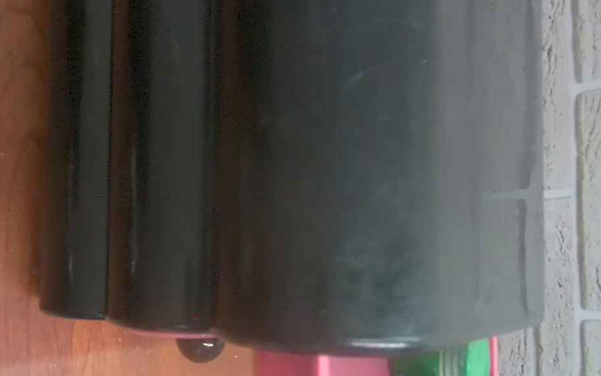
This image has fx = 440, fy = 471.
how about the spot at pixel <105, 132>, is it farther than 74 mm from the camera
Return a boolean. True
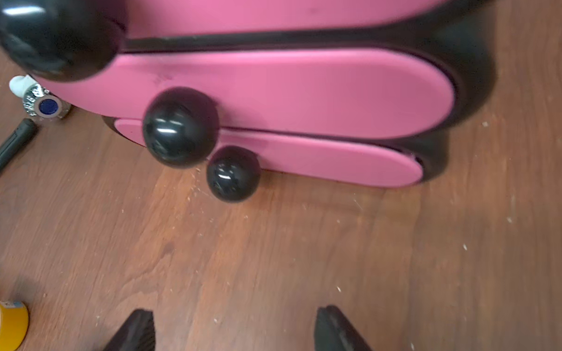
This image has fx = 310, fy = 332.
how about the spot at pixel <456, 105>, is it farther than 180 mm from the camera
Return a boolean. False
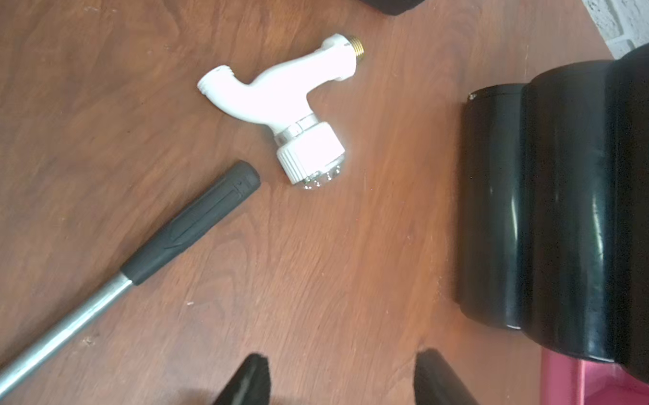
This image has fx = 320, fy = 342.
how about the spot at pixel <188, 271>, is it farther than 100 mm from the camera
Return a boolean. True
